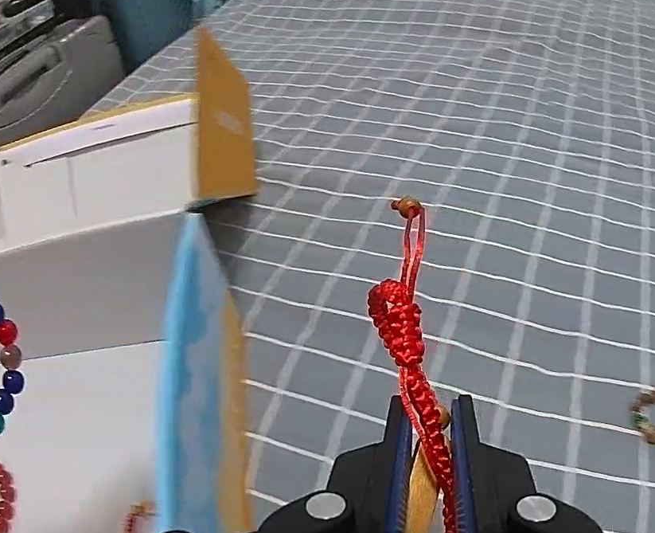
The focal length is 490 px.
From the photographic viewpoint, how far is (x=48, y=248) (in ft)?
0.98

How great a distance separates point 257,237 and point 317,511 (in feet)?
1.29

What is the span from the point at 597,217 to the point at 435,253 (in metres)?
0.17

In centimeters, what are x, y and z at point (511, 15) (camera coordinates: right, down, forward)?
(30.0, -45.0, 74.0)

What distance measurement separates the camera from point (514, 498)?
72 millimetres

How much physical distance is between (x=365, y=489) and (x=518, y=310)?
30.0 centimetres

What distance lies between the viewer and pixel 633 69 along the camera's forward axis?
615mm

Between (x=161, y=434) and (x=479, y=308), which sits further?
(x=479, y=308)

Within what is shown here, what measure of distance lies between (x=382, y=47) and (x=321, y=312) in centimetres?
54.3

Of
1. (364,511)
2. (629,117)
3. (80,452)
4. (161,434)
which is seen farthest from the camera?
(629,117)

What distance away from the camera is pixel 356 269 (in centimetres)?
39.9

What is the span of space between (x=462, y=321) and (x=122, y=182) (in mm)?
394

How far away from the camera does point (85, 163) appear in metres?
0.51

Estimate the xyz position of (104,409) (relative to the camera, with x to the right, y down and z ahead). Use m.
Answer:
(-0.177, 0.105, 0.340)

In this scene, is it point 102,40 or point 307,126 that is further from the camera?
point 102,40

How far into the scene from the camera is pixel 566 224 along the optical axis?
407 millimetres

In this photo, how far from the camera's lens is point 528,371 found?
0.31m

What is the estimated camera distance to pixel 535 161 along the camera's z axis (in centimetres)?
48.4

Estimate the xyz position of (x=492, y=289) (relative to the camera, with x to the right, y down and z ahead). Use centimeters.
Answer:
(12.7, 1.7, 36.4)

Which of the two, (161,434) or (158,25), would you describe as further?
(158,25)

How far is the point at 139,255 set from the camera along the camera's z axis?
311 mm

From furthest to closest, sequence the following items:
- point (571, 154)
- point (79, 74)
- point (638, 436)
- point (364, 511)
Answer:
point (79, 74)
point (571, 154)
point (638, 436)
point (364, 511)

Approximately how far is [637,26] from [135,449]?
955mm
